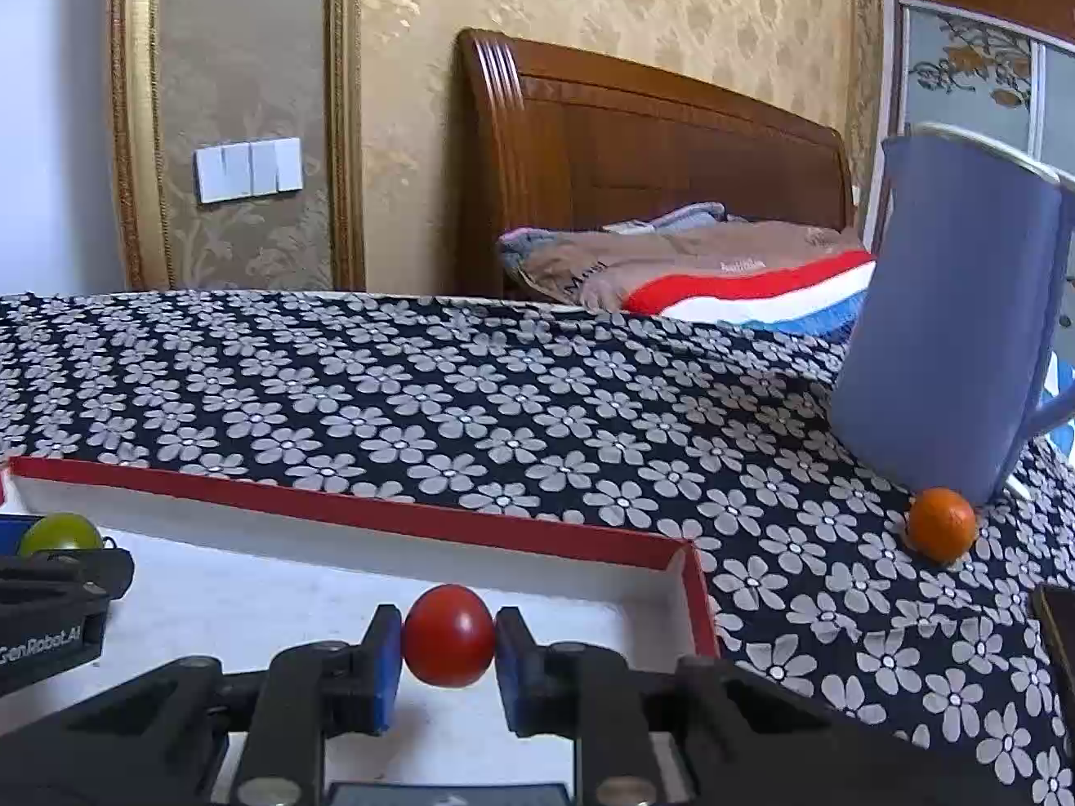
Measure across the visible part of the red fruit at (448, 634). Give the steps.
Real size ≈ 2.3 cm
Opposite edges: (448, 585), (448, 687)
Apparent size = 687 - 585 = 102 px
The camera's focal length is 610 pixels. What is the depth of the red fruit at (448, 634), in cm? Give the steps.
Depth = focal length × real size / apparent size = 610 × 2.3 / 102 = 13.8 cm
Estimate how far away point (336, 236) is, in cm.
100.8
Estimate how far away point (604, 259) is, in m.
0.97
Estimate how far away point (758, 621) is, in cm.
22.6
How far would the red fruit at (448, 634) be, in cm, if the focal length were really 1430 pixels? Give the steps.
Depth = focal length × real size / apparent size = 1430 × 2.3 / 102 = 32.2 cm
